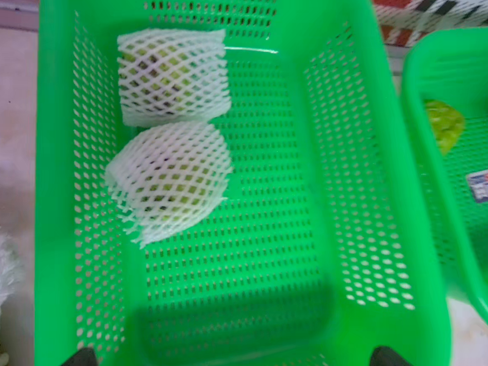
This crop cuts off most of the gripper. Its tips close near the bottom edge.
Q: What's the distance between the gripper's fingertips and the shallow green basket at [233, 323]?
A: about 17.8 cm
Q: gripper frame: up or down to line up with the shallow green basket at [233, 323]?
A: down
